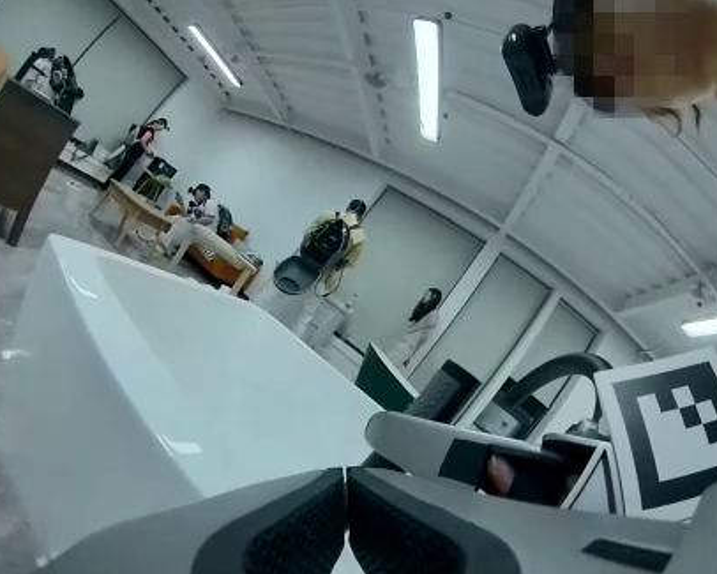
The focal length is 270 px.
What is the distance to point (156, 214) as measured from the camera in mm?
2178

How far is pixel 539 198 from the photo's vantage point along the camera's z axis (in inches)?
100.92

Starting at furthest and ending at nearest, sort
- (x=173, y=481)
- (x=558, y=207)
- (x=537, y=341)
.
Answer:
(x=537, y=341)
(x=558, y=207)
(x=173, y=481)

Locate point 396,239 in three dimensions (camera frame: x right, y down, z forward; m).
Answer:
(0.506, -0.644, 3.600)

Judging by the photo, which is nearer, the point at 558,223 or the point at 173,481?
the point at 173,481

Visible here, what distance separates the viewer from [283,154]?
417.8 cm

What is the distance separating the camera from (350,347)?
130.16 inches

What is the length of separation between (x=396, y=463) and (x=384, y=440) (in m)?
0.02

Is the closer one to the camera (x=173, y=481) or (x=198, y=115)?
(x=173, y=481)

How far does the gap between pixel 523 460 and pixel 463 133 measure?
3174 mm

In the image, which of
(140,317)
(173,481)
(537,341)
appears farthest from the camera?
(537,341)

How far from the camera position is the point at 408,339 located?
3.06 m

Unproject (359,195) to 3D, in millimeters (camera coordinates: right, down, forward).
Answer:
(18, -1313, 3801)

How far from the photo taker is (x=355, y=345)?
3368mm

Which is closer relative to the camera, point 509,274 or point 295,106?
point 509,274

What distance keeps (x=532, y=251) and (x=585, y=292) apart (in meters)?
0.82

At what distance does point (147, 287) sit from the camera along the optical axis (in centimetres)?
45.7

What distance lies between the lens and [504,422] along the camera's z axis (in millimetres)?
2768

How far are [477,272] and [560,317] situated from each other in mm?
1211

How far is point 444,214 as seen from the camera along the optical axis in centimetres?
351.5

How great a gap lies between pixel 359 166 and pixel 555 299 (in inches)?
125.82

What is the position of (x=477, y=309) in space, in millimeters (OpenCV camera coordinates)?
(1469, 251, 3151)

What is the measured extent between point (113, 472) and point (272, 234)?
3978 mm
